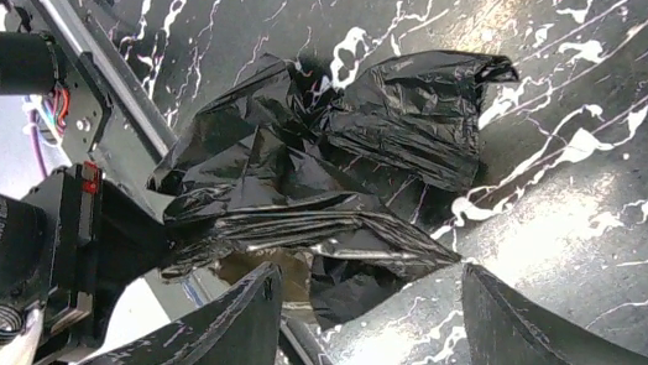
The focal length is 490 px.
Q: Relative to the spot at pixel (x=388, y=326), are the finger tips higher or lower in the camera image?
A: The finger tips are higher in the camera image.
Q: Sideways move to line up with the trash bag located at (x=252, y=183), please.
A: It comes to 6.3 cm to the left.
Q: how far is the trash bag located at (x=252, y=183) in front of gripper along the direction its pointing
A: 9.0 cm ahead.
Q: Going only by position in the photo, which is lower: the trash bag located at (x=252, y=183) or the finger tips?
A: The finger tips are lower in the photo.
